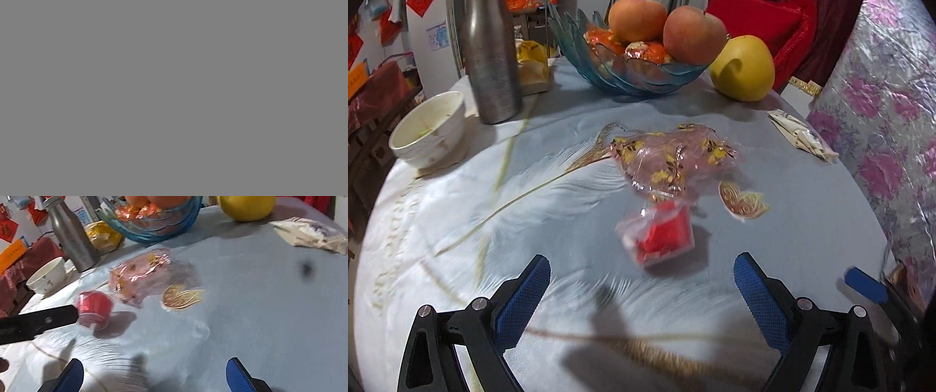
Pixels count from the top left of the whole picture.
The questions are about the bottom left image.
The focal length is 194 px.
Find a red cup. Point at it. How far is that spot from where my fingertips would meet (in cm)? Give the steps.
Where the fingertips would meet: at (158, 361), depth: about 12.9 cm
Red cup: at (95, 309), depth: about 22.5 cm
Forward = object depth - fingertip depth = 22.5 - 12.9 = 9.6 cm
Right of the fingertips: about -7.4 cm
Down from the fingertips: about -3.4 cm
Total distance = sqrt(forward^2 + right^2 + down^2) = sqrt(9.6^2 + (-7.4)^2 + (-3.4)^2) = 12.6 cm
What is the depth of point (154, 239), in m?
0.384
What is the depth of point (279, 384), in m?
0.117
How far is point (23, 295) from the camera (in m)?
1.400
